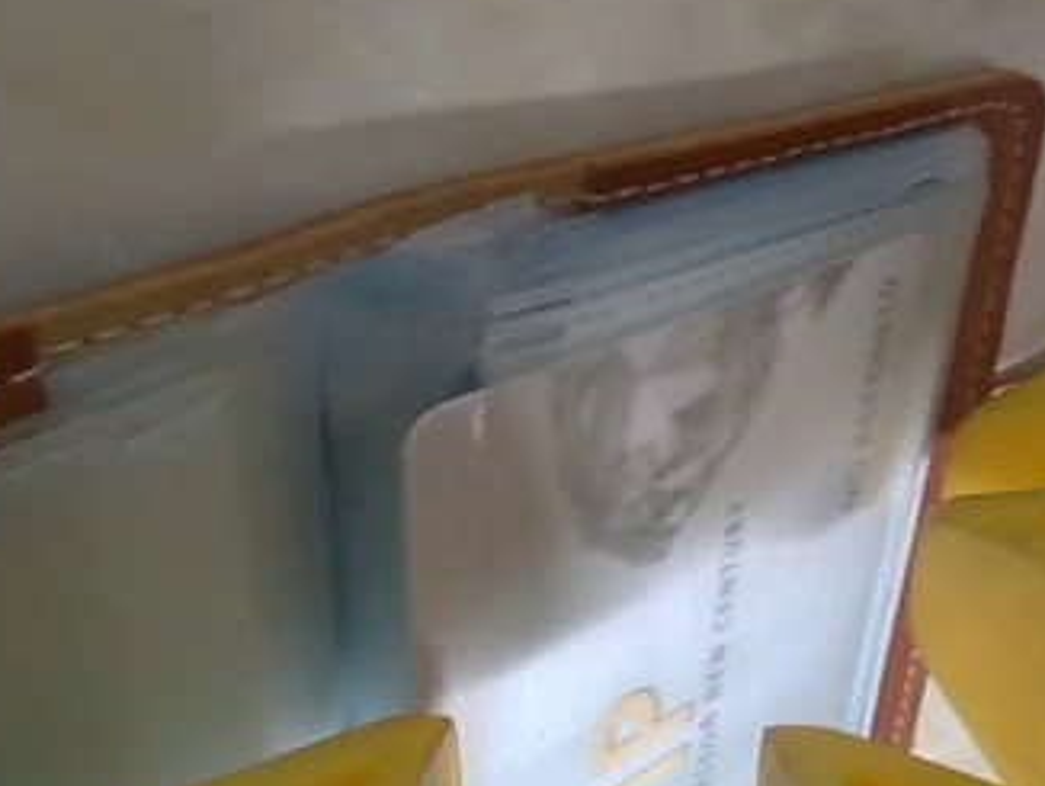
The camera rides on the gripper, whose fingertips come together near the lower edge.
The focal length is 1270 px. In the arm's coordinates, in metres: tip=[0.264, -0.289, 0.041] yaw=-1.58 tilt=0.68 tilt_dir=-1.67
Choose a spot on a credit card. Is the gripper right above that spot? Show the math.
Credit card: pixel (655, 636)
Spot straight below the gripper: (532, 703)
Error right in the image ≈ 0.013 m
Error up in the image ≈ -0.001 m
Image right, in the arm's axes = (cos(yaw), sin(yaw)) = (cos(-1.58), sin(-1.58)) = (-0.009, -1.000)
Image up, in the arm's axes = (-sin(yaw), cos(yaw)) = (1.000, -0.009)
Move = error right * image right + error up * image up = 0.013 * (-0.009, -1.000) + (-0.001) * (1.000, -0.009) = (-0.001, -0.013) m
Target = tip + move = (0.264, -0.289) + (-0.001, -0.013) = (0.263, -0.302) m
Length of the move = sqrt((-0.001)^2 + (-0.013)^2) = 0.013 m
Lined up (within 0.02 m)? 0.013 < 0.02, so yes
